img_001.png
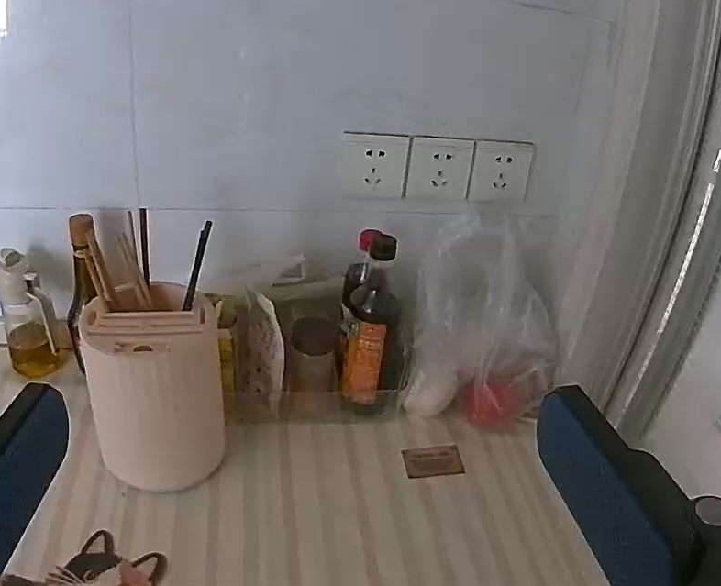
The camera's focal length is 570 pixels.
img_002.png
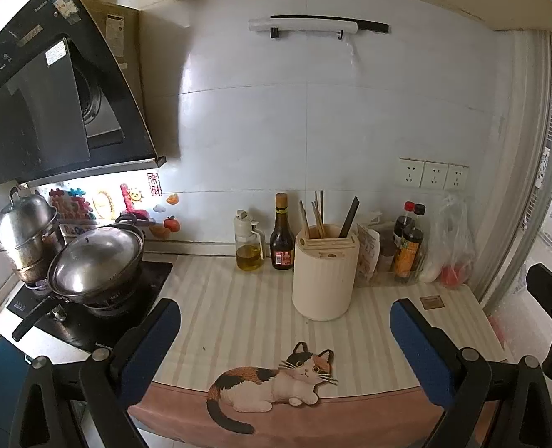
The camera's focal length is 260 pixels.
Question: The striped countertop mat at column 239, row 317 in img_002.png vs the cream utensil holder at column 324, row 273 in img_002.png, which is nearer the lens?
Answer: Should be the cream utensil holder.

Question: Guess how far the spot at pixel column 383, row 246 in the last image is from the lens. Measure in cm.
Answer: I'd say 67 cm.

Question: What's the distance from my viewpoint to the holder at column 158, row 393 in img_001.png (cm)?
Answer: Approximately 53 cm.

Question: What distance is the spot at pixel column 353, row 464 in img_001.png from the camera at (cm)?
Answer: 68 cm, roughly.

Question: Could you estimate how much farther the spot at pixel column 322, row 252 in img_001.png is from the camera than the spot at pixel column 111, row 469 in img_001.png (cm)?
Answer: Depth difference is 18 cm.

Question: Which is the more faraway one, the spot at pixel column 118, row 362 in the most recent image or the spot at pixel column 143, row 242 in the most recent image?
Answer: I'd go with the spot at pixel column 143, row 242 in the most recent image.

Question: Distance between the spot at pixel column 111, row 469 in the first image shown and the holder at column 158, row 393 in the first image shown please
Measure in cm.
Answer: It's about 16 cm.

